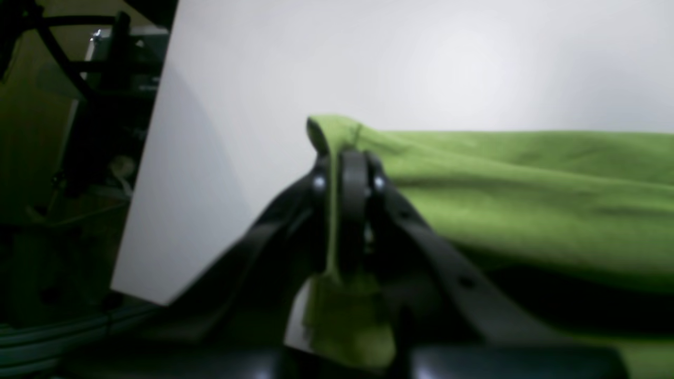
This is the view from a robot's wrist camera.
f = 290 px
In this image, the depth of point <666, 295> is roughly 12.7 centimetres.
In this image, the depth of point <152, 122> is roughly 26.0 centimetres.
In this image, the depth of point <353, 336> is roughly 16.6 centimetres.
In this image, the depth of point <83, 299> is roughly 125.3 centimetres.
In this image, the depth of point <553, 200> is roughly 14.7 centimetres.
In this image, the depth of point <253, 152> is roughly 22.1 centimetres.
